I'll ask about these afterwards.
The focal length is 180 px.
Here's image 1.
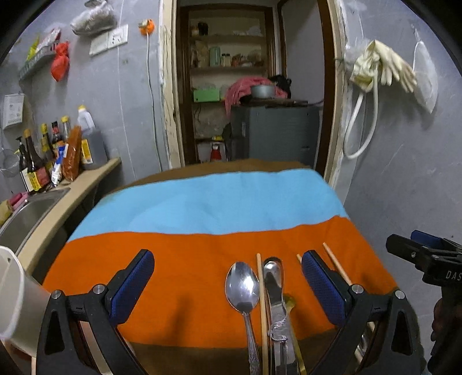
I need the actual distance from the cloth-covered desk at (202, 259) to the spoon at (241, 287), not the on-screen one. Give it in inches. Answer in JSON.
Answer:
{"result_in": 2.5}
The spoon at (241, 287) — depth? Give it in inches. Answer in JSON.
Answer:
{"result_in": 6.5}
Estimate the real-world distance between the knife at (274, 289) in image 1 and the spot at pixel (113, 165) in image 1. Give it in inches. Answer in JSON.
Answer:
{"result_in": 25.8}
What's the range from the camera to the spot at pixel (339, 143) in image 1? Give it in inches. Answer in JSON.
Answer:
{"result_in": 26.0}
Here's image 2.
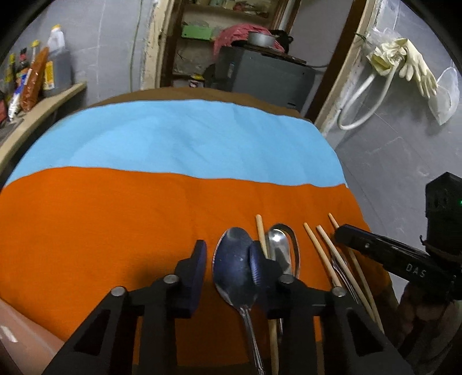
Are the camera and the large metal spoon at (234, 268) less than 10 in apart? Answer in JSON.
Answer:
{"result": true}
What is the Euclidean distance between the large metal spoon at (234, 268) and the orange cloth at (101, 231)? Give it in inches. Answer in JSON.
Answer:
{"result_in": 3.9}
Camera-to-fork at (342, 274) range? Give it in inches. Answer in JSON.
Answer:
{"result_in": 5.3}
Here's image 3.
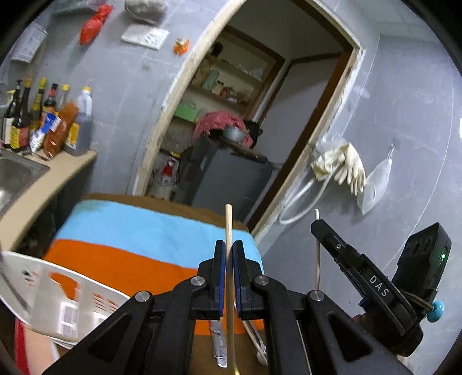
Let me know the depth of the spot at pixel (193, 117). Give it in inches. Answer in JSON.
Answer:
{"result_in": 64.6}
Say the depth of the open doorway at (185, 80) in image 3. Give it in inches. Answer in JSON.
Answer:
{"result_in": 21.6}
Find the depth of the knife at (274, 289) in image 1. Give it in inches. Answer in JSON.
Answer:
{"result_in": 6.6}
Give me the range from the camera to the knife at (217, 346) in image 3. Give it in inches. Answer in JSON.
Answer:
{"result_in": 8.9}
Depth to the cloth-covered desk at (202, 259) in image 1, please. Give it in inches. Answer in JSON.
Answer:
{"result_in": 8.2}
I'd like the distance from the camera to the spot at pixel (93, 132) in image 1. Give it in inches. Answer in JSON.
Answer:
{"result_in": 18.3}
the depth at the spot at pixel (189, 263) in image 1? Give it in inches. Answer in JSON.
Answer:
{"result_in": 8.0}
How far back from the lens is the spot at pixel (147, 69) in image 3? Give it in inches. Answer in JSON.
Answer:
{"result_in": 18.3}
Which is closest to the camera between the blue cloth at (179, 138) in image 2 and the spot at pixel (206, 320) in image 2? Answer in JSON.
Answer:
{"result": "spot at pixel (206, 320) in image 2"}
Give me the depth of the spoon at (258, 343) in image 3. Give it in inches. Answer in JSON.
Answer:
{"result_in": 10.0}
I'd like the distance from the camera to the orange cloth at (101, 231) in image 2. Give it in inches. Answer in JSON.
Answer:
{"result_in": 4.1}
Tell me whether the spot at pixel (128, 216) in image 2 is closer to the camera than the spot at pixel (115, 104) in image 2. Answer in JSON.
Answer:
{"result": true}
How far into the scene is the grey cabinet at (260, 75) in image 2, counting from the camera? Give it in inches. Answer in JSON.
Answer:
{"result_in": 29.6}
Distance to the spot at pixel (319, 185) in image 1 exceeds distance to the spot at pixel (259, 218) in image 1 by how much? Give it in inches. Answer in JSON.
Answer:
{"result_in": 2.4}
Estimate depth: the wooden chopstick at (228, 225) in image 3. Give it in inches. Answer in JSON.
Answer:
{"result_in": 5.4}
